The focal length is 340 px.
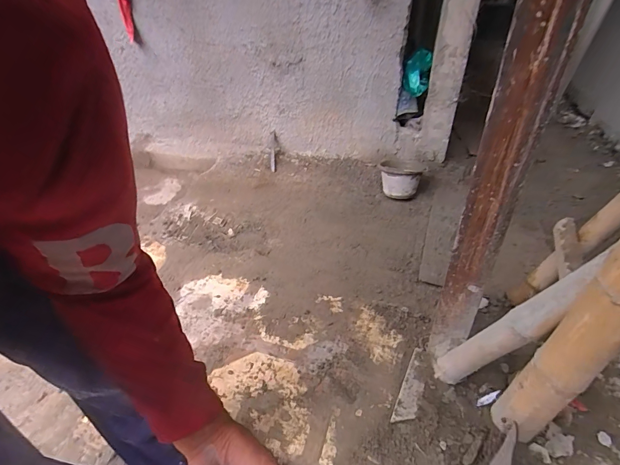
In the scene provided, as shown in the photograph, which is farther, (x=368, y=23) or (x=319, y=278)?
(x=368, y=23)

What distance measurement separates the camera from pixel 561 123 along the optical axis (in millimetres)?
2075

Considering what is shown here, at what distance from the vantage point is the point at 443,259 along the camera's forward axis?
1342mm

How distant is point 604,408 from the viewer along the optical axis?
897 mm

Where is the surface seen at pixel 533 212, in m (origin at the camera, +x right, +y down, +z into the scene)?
(0.999, -0.088, 1.532)

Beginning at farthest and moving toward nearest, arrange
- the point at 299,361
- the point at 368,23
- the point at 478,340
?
the point at 368,23 → the point at 299,361 → the point at 478,340

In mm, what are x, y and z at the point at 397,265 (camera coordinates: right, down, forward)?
(350, 131, 1372)

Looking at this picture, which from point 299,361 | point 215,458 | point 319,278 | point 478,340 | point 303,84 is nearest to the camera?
point 215,458

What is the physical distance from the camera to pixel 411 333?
3.632 feet

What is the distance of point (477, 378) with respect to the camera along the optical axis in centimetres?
98.4

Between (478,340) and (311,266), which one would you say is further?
(311,266)

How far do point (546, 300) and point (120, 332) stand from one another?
2.454 ft

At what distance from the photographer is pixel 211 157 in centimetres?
214.6

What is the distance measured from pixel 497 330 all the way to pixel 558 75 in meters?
0.543

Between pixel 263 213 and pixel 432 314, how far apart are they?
0.931 meters

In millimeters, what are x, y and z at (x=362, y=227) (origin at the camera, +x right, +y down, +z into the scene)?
(236, -21, 1552)

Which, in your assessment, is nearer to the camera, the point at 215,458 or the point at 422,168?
the point at 215,458

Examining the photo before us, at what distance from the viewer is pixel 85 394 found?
0.516 m

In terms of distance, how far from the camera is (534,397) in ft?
2.369

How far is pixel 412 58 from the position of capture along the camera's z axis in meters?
1.573

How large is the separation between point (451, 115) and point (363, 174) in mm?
509

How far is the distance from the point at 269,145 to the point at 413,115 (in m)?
0.832

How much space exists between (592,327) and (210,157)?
2021mm
